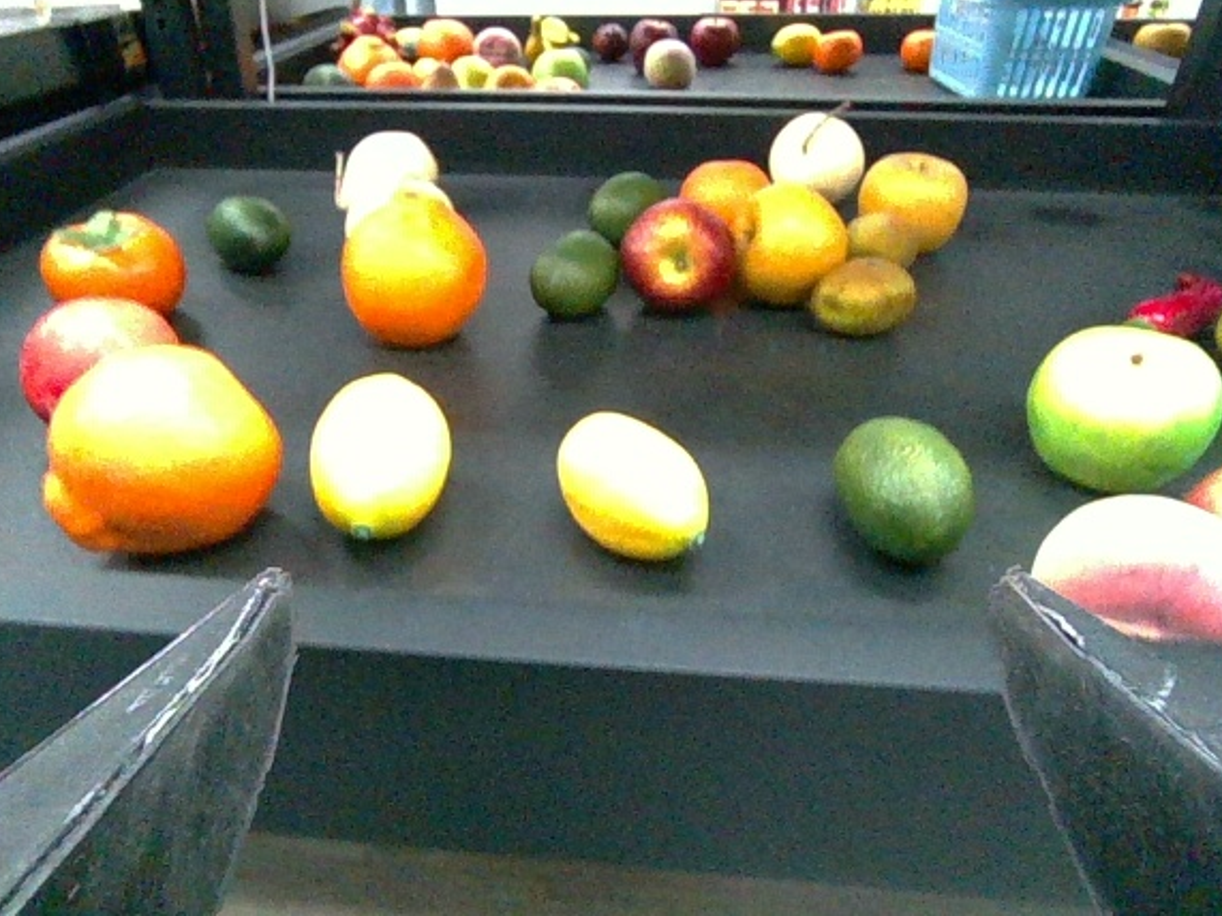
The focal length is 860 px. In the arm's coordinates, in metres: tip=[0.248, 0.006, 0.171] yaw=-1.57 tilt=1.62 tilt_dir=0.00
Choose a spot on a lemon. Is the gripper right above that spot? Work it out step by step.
Lemon: pixel (382, 435)
Spot straight below the gripper: below the picture
Offset right in the picture ≈ -0.096 m
Offset up in the picture ≈ 0.262 m
Picture right, in the arm's axes = (cos(yaw), sin(yaw)) = (cos(-1.57), sin(-1.57)) = (0.001, -1.000)
Picture up, in the arm's axes = (-sin(yaw), cos(yaw)) = (1.000, 0.001)
Move = offset right * picture right + offset up * picture up = -0.096 * (0.001, -1.000) + 0.262 * (1.000, 0.001) = (0.262, 0.096) m
New position = tip + move = (0.248, 0.006) + (0.262, 0.096) = (0.510, 0.102) m
Length of the move = sqrt(0.262^2 + 0.096^2) = 0.279 m
Lined up (within 0.02 m)? 0.279 >= 0.02, so no
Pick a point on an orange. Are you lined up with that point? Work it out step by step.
Orange: pixel (163, 450)
Spot straight below the gripper: below the picture
Offset right in the picture ≈ -0.179 m
Offset up in the picture ≈ 0.227 m
Picture right, in the arm's axes = (cos(yaw), sin(yaw)) = (cos(-1.57), sin(-1.57)) = (0.001, -1.000)
Picture up, in the arm's axes = (-sin(yaw), cos(yaw)) = (1.000, 0.001)
Move = offset right * picture right + offset up * picture up = -0.179 * (0.001, -1.000) + 0.227 * (1.000, 0.001) = (0.227, 0.179) m
New position = tip + move = (0.248, 0.006) + (0.227, 0.179) = (0.475, 0.185) m
Length of the move = sqrt(0.227^2 + 0.179^2) = 0.289 m
Lined up (within 0.02 m)? 0.289 >= 0.02, so no
